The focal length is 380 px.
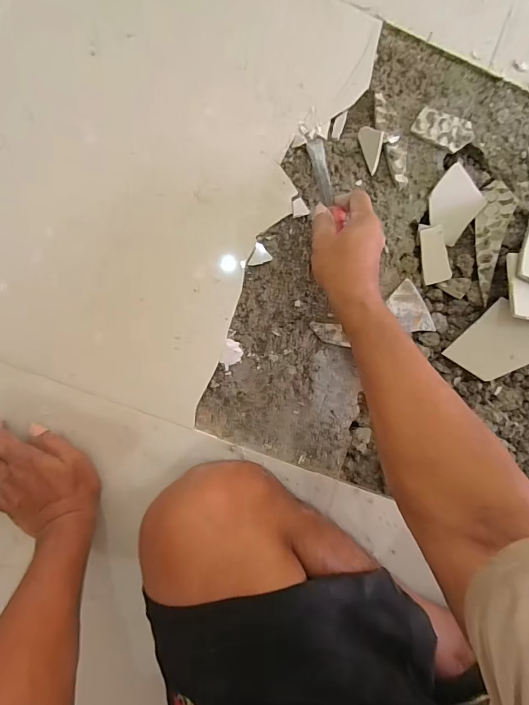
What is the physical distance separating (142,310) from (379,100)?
420 mm

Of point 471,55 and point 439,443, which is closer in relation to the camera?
point 439,443

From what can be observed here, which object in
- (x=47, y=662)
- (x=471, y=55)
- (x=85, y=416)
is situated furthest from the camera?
(x=471, y=55)

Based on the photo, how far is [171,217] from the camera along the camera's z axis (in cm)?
49.2

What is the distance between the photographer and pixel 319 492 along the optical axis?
1.616 ft

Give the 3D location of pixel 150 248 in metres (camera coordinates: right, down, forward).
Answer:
(-0.144, -0.131, 0.492)

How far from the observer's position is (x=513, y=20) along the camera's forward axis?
52.7 centimetres

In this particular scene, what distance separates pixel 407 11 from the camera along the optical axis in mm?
521

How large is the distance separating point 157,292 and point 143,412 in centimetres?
15.2

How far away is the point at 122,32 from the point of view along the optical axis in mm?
496

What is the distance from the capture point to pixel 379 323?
1.164ft

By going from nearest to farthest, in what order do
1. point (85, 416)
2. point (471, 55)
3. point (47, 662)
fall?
point (47, 662) → point (85, 416) → point (471, 55)

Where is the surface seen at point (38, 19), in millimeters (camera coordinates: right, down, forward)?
(-279, -411, 492)

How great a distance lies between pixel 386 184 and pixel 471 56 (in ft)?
0.71

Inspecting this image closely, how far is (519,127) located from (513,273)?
228mm

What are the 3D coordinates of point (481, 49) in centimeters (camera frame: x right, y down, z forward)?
(30.0, -41.8, 52.7)

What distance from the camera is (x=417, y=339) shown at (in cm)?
53.6

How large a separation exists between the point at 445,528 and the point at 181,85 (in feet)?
1.91

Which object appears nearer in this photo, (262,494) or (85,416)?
(262,494)

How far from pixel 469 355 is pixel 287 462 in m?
0.29

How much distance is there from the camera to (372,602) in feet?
1.23

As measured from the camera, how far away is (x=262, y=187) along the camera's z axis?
0.50m
